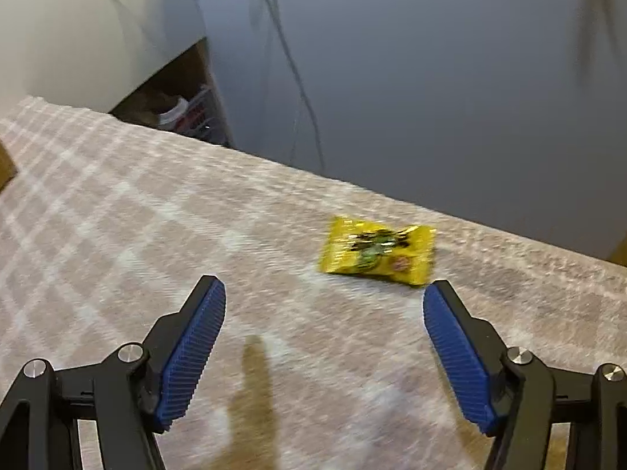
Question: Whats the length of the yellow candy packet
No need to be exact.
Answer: Approximately 5 centimetres

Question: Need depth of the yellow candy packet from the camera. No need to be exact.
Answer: Approximately 15 centimetres

